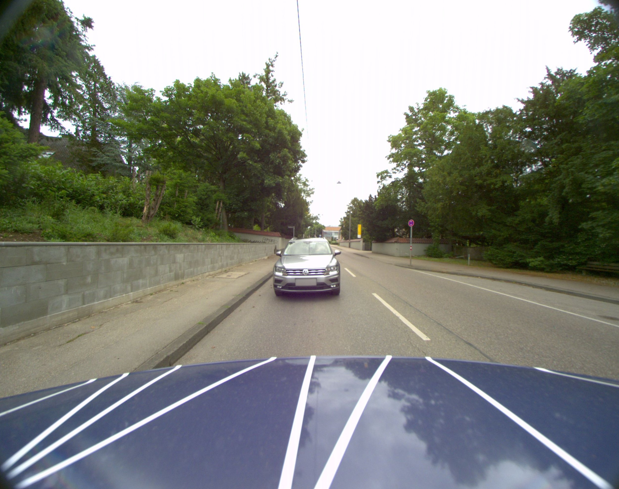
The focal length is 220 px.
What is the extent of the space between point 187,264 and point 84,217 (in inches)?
133

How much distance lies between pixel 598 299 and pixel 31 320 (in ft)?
42.9

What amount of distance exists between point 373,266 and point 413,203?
16846 millimetres

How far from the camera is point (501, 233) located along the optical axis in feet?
43.3

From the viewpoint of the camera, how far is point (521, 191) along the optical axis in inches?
489

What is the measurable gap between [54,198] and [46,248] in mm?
3059

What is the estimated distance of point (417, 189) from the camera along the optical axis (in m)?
22.8

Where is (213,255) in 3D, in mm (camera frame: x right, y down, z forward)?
(-3712, 428, 8778)

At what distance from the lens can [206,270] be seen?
27.0 ft

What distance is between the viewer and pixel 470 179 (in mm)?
12834

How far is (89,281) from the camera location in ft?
13.0

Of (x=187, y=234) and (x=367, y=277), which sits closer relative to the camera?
(x=367, y=277)

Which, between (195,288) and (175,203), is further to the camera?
(175,203)

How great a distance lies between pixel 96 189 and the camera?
7.91 metres

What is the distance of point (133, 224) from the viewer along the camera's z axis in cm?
869

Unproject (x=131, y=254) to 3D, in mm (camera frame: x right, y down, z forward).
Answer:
(-3788, 216, 4851)

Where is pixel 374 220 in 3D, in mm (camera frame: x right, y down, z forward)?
(7699, -2845, 26341)

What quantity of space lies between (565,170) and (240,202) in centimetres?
1876

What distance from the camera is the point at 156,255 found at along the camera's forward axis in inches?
222

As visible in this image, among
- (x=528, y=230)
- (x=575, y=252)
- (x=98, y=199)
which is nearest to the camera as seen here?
(x=98, y=199)

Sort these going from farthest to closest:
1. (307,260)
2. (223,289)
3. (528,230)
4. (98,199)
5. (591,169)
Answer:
(528,230)
(591,169)
(98,199)
(223,289)
(307,260)

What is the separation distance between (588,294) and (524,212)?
661 centimetres

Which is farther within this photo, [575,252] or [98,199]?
[575,252]
